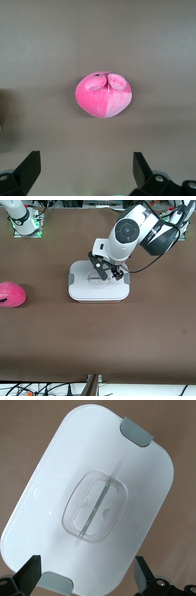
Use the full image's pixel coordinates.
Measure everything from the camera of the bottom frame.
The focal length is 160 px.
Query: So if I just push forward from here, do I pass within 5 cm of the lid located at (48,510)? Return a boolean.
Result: false
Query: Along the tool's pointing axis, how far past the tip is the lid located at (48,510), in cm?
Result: ~11.3 cm
